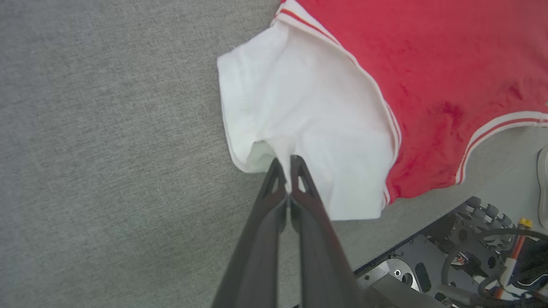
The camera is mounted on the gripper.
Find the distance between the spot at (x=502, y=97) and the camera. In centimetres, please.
roughly 19.6 cm
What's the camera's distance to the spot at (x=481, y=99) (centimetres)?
roughly 18.4 cm
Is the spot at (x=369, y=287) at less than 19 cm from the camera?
no
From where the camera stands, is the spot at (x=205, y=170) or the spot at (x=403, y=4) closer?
the spot at (x=205, y=170)
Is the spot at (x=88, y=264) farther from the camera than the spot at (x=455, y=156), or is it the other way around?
the spot at (x=455, y=156)
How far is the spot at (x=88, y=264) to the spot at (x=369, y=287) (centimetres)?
roughly 39.5 cm
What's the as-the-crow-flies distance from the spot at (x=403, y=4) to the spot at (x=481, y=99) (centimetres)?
roughly 10.4 cm
